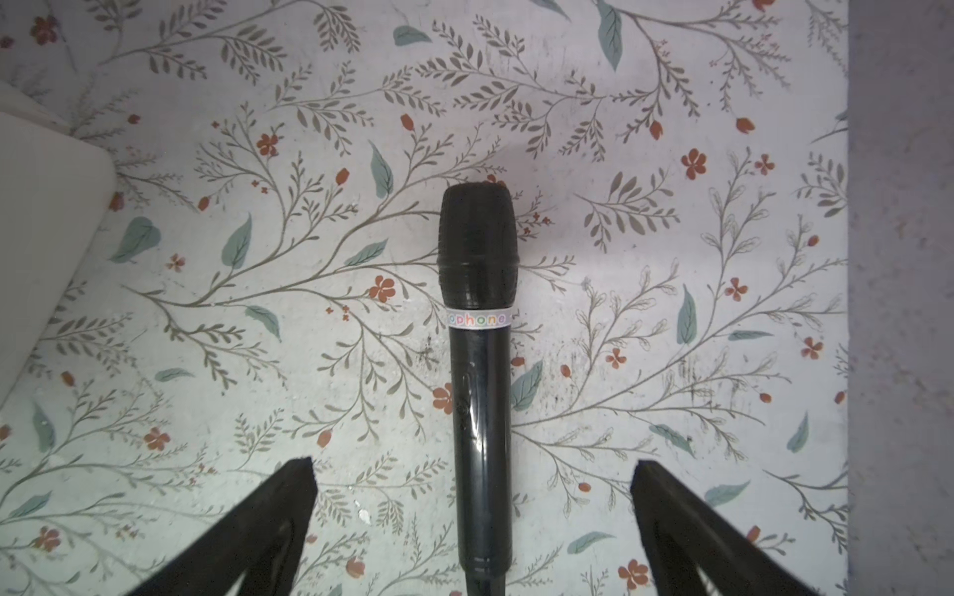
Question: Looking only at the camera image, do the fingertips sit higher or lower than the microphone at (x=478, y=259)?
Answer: Lower

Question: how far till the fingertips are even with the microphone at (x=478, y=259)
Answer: Around 95 millimetres

